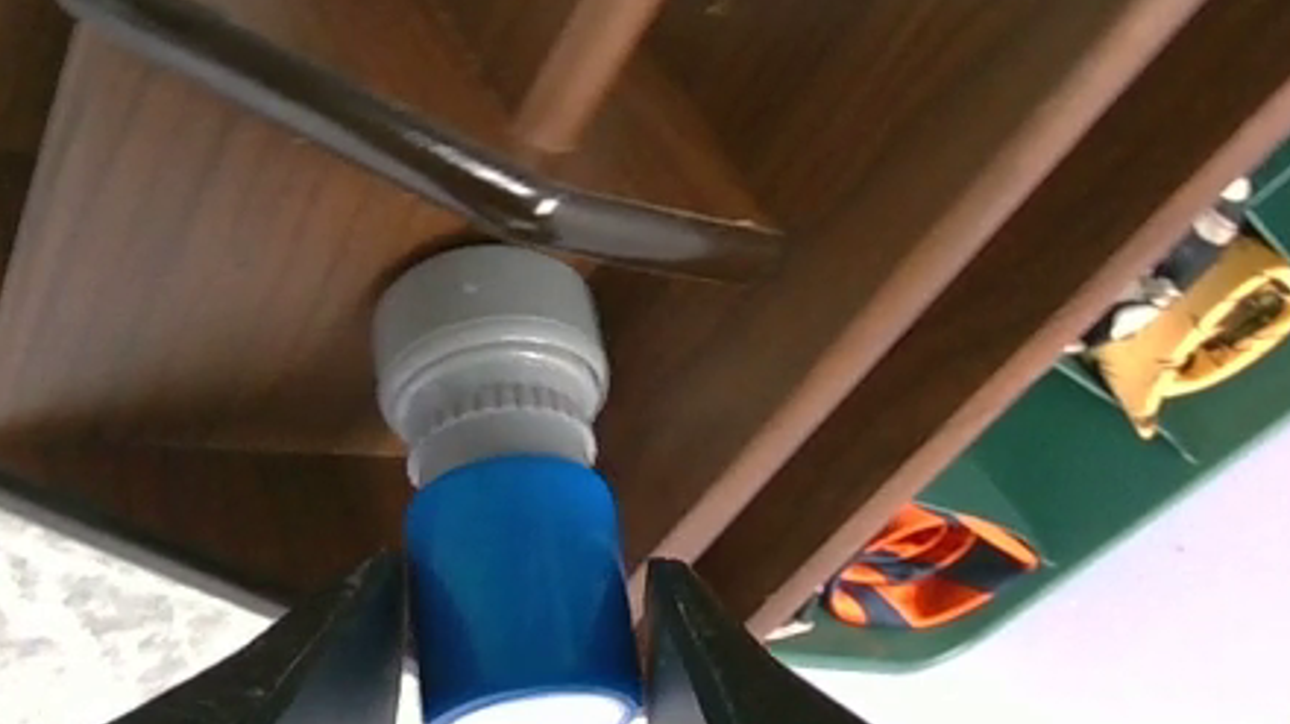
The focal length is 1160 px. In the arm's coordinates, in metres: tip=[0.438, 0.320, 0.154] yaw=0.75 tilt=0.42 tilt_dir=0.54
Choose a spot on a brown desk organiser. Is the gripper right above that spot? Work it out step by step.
Brown desk organiser: at (851, 159)
Going straight down, the gripper lands at: (517, 559)
Error right in the picture ≈ 0.055 m
Error up in the picture ≈ 0.032 m
Picture right, in the arm's axes = (cos(yaw), sin(yaw)) = (cos(0.75), sin(0.75)) = (0.732, 0.682)
Picture up, in the arm's axes = (-sin(yaw), cos(yaw)) = (-0.682, 0.732)
Move = error right * picture right + error up * picture up = 0.055 * (0.732, 0.682) + 0.032 * (-0.682, 0.732) = (0.018, 0.061) m
New position = tip + move = (0.438, 0.320) + (0.018, 0.061) = (0.456, 0.381) m
Length of the move = sqrt(0.018^2 + 0.061^2) = 0.064 m
Lined up (within 0.02 m)? 0.064 >= 0.02, so no
